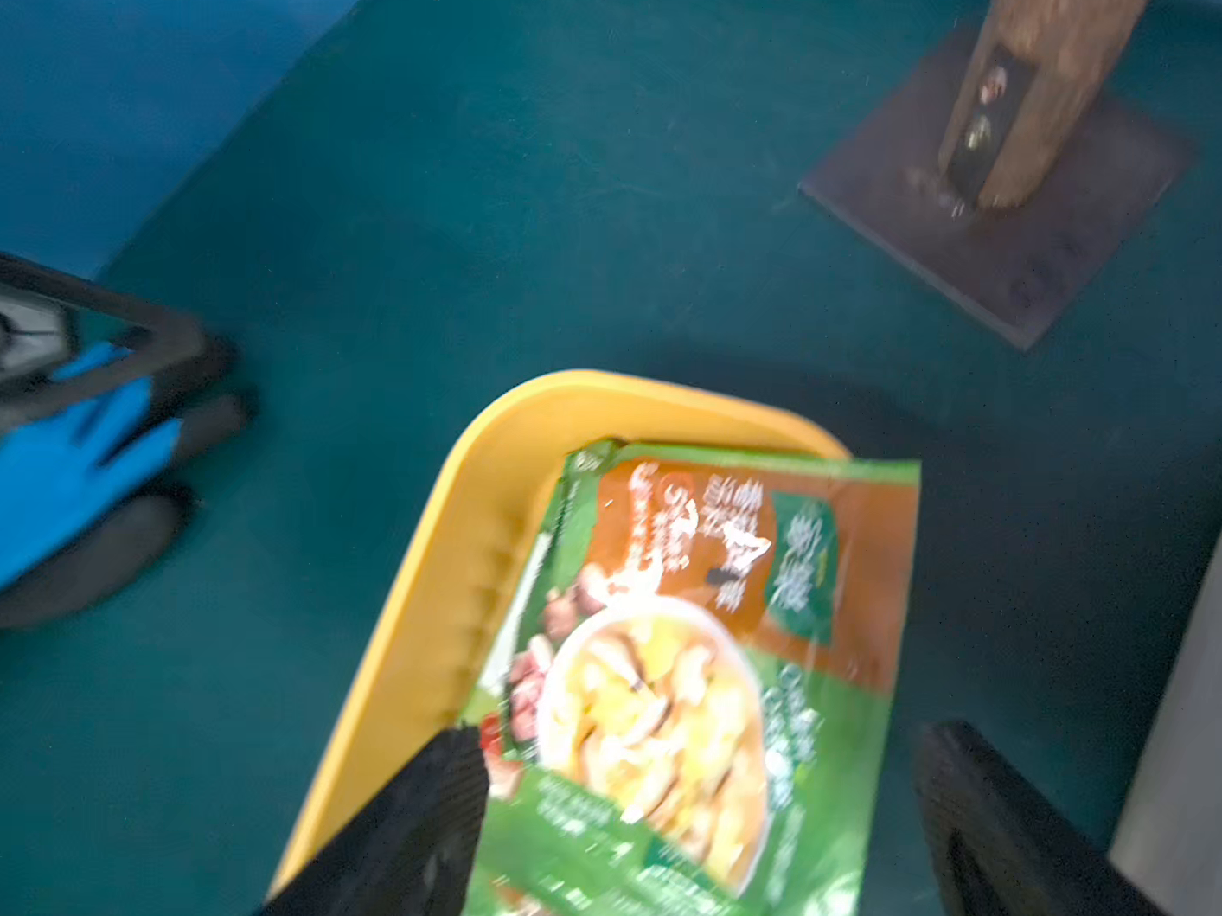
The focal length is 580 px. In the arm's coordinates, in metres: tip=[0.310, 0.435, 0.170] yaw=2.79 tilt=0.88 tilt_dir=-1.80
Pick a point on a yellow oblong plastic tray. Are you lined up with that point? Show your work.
Yellow oblong plastic tray: pixel (473, 538)
Where the gripper would land if lowered straight down: (737, 737)
Error right in the image ≈ -0.110 m
Error up in the image ≈ 0.067 m
Image right, in the arm's axes = (cos(yaw), sin(yaw)) = (cos(2.79), sin(2.79)) = (-0.939, 0.344)
Image up, in the arm's axes = (-sin(yaw), cos(yaw)) = (-0.344, -0.939)
Move = error right × image right + error up × image up = -0.110 × (-0.939, 0.344) + 0.067 × (-0.344, -0.939) = (0.080, -0.101) m
New position = tip + move = (0.310, 0.435) + (0.080, -0.101) = (0.390, 0.334) m
Length of the move = √(0.080² + (-0.101)²) = 0.129 m
Lined up (within 0.02 m)? 0.129 ≥ 0.02, so no
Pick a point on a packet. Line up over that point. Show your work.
Packet: pixel (681, 707)
Where the gripper would land if lowered straight down: (737, 737)
Error right in the image ≈ -0.021 m
Error up in the image ≈ 0.008 m
Image right, in the arm's axes = (cos(yaw), sin(yaw)) = (cos(2.79), sin(2.79)) = (-0.939, 0.344)
Image up, in the arm's axes = (-sin(yaw), cos(yaw)) = (-0.344, -0.939)
Move = error right × image right + error up × image up = -0.021 × (-0.939, 0.344) + 0.008 × (-0.344, -0.939) = (0.017, -0.015) m
New position = tip + move = (0.310, 0.435) + (0.017, -0.015) = (0.327, 0.420) m
Length of the move = √(0.017² + (-0.015)²) = 0.023 m
Lined up already (within 0.02 m)? 0.023 ≥ 0.02, so no
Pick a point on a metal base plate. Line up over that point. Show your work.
Metal base plate: pixel (1009, 260)
Where the gripper would land if lowered straight down: (737, 737)
Error right in the image ≈ 0.135 m
Error up in the image ≈ 0.200 m
Image right, in the arm's axes = (cos(yaw), sin(yaw)) = (cos(2.79), sin(2.79)) = (-0.939, 0.344)
Image up, in the arm's axes = (-sin(yaw), cos(yaw)) = (-0.344, -0.939)
Move = error right × image right + error up × image up = 0.135 × (-0.939, 0.344) + 0.200 × (-0.344, -0.939) = (-0.196, -0.141) m
New position = tip + move = (0.310, 0.435) + (-0.196, -0.141) = (0.114, 0.294) m
Length of the move = √((-0.196)² + (-0.141)²) = 0.241 m
Lined up already (within 0.02 m)? 0.241 ≥ 0.02, so no
